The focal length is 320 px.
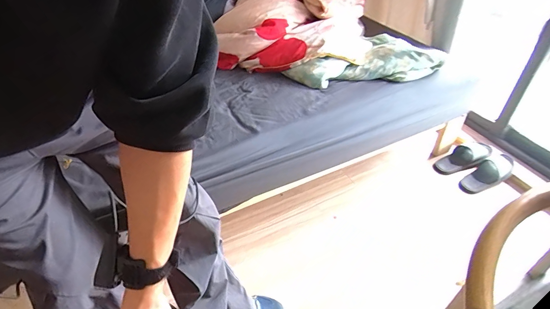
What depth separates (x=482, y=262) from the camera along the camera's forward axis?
413 mm

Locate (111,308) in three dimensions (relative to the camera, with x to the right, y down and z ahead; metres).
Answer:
(-0.362, 0.341, 0.710)

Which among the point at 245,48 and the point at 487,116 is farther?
the point at 487,116

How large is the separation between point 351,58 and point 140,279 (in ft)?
3.559

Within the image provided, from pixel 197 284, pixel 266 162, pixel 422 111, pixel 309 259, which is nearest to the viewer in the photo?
pixel 197 284

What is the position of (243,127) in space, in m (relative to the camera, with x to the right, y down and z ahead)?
(-0.102, -0.088, 1.048)

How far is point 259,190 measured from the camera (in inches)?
40.24

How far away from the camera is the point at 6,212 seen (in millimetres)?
486

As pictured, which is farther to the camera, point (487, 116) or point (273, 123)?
point (487, 116)

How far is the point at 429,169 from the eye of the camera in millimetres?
1425

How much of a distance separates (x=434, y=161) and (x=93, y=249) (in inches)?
52.63

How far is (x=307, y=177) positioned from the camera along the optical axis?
109.2 cm

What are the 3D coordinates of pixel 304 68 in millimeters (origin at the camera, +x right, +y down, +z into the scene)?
(112, -323, 1206)

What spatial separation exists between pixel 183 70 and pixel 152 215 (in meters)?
0.171

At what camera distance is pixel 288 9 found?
1280 millimetres

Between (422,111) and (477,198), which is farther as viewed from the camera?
(477,198)

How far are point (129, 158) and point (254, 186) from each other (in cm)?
67.0

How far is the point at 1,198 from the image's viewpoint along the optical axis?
47.6 cm

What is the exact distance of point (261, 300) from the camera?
3.361ft

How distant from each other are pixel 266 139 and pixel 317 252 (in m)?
0.528

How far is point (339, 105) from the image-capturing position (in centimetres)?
111.5

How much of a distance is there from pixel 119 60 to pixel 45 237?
16.62 inches

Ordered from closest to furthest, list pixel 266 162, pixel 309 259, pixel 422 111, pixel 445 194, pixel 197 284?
pixel 197 284
pixel 266 162
pixel 422 111
pixel 309 259
pixel 445 194
